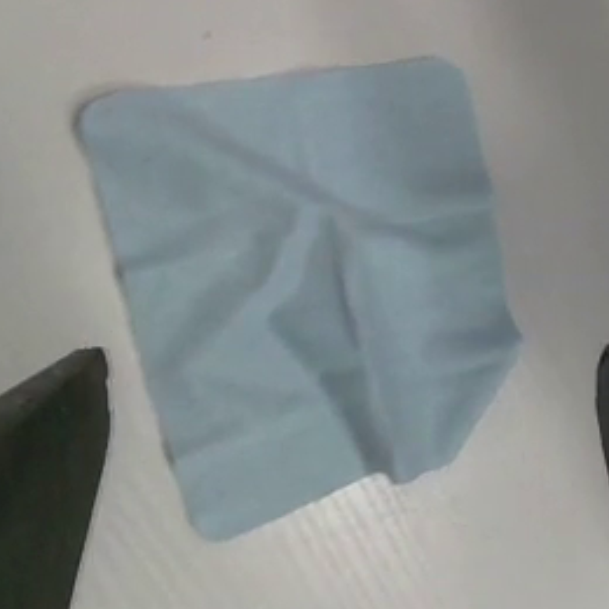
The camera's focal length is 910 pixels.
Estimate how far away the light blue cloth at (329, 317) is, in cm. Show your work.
Real size ≈ 12.8 cm
Opposite edges: (265, 81), (371, 472)
Size in the image = √((371 - 265)² + (472 - 81)²) = 405 px
Depth = focal length · real size / size in the image = 910 · 12.8 / 405 = 28.8 cm
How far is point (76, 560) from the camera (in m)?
0.132
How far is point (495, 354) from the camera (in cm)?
31.5
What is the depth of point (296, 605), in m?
0.279
